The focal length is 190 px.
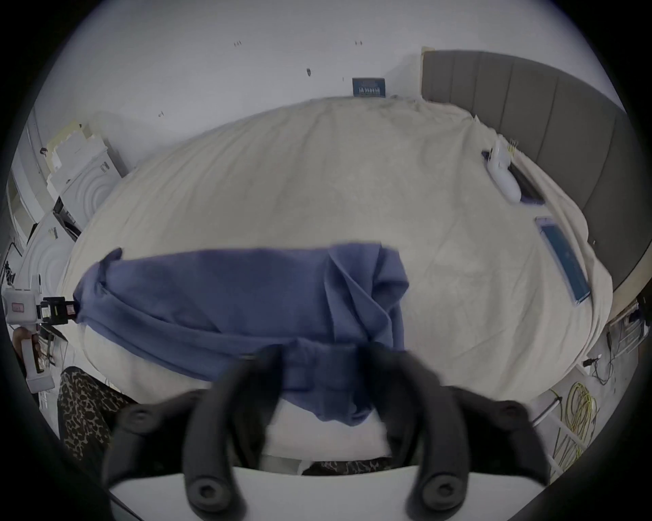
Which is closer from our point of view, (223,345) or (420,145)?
(223,345)

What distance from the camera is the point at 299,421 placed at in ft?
0.37

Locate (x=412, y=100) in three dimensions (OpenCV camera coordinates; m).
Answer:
(0.363, -0.676, 0.573)

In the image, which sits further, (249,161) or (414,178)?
(249,161)

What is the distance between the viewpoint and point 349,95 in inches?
30.84

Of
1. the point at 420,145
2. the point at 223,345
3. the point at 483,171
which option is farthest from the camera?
the point at 420,145

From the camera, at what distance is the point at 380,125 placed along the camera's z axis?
0.37 m

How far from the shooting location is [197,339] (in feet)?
0.46

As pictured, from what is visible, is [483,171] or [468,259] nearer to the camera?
[468,259]

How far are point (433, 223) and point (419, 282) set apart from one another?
0.08 m

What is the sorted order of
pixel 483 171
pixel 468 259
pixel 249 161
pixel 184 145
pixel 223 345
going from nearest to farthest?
pixel 223 345, pixel 468 259, pixel 483 171, pixel 249 161, pixel 184 145

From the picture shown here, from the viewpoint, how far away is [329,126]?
404mm

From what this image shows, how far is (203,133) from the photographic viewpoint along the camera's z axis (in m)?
0.80

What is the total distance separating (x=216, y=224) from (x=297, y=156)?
0.19 metres

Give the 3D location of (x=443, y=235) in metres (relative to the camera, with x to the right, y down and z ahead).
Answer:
(0.127, -0.028, 0.184)

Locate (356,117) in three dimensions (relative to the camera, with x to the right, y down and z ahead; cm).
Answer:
(8.2, -39.7, 43.3)

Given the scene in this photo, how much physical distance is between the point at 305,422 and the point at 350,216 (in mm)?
206

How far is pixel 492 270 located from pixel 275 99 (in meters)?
1.18

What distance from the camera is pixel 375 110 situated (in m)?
0.48

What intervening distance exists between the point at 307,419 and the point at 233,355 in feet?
0.25

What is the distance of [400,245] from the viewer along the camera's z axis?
0.605 ft

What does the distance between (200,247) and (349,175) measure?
0.757ft

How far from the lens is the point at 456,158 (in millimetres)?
264
